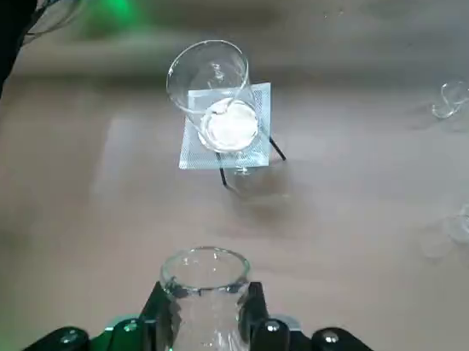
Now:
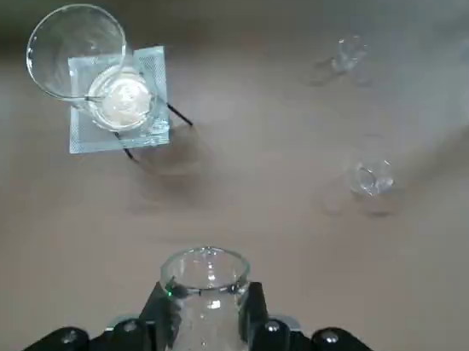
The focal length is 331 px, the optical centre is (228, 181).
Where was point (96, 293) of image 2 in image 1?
hidden
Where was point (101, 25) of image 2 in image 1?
[230, 58]
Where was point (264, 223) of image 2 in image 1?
[351, 262]
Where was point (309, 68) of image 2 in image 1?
[407, 113]
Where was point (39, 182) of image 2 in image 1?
[142, 199]
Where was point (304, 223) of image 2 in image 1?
[396, 267]
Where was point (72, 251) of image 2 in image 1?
[161, 265]
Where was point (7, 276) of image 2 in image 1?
[101, 279]
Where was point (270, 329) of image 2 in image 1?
on the gripper
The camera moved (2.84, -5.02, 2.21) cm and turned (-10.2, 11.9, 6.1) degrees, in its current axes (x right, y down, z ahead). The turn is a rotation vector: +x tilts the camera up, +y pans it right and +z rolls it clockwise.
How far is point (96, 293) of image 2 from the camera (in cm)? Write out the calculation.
In image 1: hidden, so can't triangulate
Depth ≈ 51.4 cm
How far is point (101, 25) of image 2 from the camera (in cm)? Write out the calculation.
In image 1: (230, 58)
Lens distortion: small
Corrected for the turn = (230, 58) rotated by (10.2, -11.9, -6.1) degrees = (139, -15)
Disparity in y = -15 - 25 = -40 px
Pixels from centre = -15 - 181 = -196 px
Depth = (focal length · move down - pixels from centre · move ahead) / disparity = (331 · (-5.02) - (-196) · 2.21) / (-40) = (-1661.62 - (-433.16)) / (-40) = -1228.46 / (-40) = 30.7 cm
